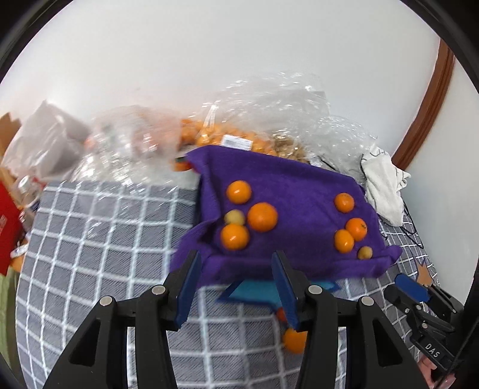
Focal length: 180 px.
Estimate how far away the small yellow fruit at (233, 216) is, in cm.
23.4
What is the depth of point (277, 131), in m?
0.379
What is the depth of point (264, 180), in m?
0.324
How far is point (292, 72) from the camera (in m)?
0.320
